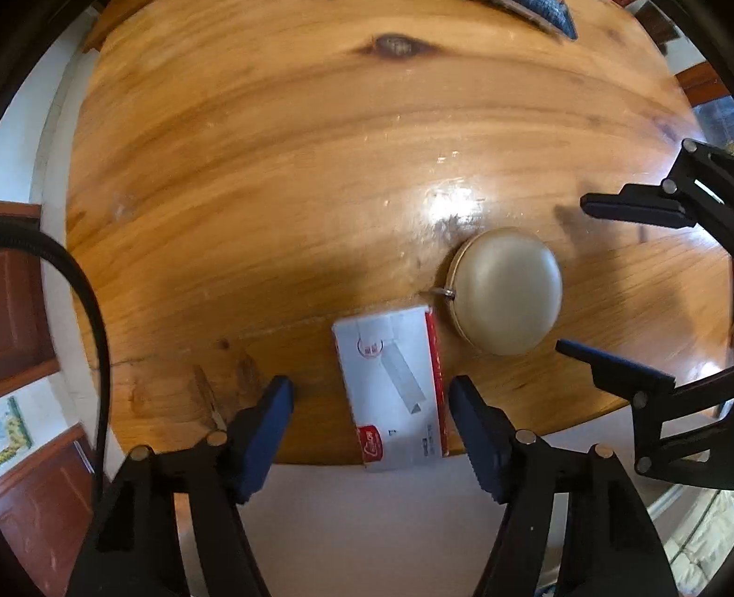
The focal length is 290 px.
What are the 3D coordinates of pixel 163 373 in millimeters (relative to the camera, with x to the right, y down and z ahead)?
(-114, 41, 127)

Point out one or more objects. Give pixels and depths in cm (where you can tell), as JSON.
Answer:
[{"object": "round cream case", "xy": [507, 291]}, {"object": "round wooden table", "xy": [275, 182], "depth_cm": 12.1}]

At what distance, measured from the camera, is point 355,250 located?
128mm

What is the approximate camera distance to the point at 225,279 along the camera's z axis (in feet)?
0.403

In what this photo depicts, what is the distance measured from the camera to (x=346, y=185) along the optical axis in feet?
0.407

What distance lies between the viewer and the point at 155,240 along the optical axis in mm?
118

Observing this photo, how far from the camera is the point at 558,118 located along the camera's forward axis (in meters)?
0.126

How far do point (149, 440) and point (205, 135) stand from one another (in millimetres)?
187

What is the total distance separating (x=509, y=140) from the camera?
0.420ft

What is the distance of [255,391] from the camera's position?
130mm

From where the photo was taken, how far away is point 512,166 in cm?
12.9

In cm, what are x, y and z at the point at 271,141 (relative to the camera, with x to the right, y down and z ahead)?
(-4.6, -7.7, 12.0)

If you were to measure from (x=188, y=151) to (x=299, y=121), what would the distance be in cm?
6.2

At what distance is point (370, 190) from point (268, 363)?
0.094 metres

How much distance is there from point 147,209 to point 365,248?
0.121m
